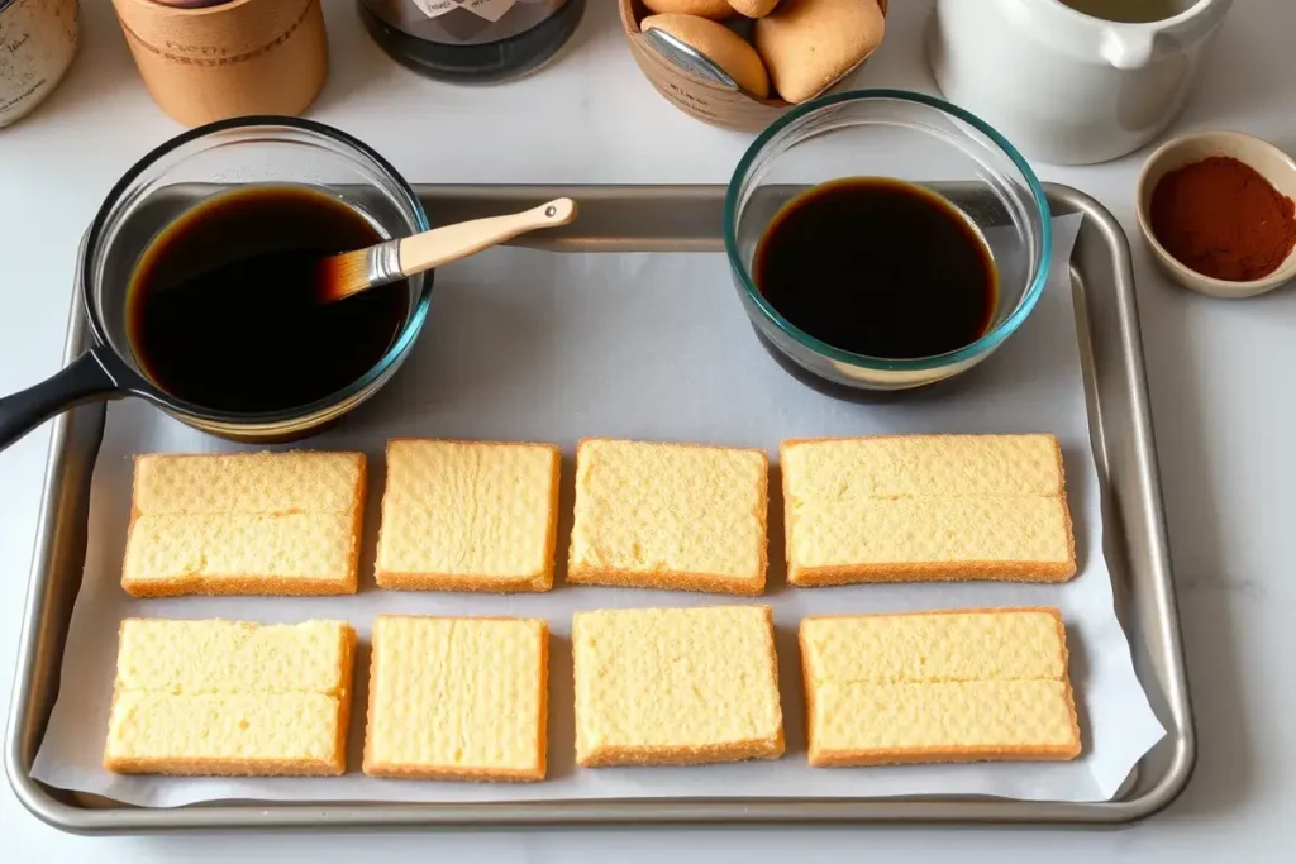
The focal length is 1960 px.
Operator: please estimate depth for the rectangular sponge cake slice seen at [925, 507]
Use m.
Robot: Roughly 0.723 metres.
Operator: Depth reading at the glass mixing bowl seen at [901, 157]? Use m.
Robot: Roughly 0.767 metres.
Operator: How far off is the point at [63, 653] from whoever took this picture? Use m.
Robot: Roughly 0.703 metres.
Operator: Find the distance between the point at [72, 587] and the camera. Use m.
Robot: Roughly 0.715 metres.
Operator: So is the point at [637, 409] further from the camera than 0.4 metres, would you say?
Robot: Yes.
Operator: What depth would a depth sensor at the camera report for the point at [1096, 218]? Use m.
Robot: Roughly 0.767 metres.
